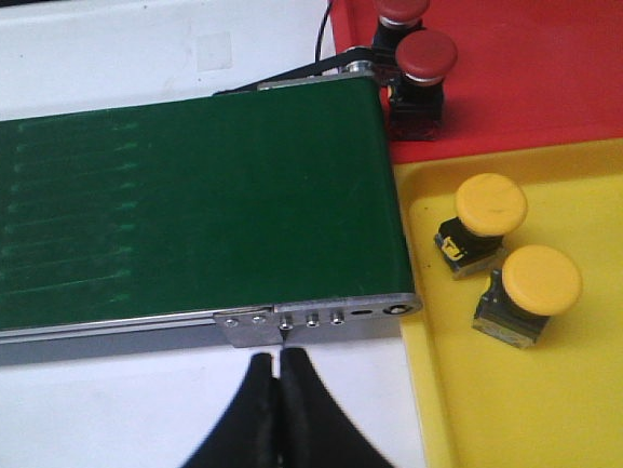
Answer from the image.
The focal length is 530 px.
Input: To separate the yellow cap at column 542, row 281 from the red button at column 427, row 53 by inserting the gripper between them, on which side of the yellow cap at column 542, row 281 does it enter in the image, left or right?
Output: left
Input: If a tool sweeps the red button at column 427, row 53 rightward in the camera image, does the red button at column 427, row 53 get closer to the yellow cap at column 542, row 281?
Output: yes
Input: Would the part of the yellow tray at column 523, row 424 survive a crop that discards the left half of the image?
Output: yes
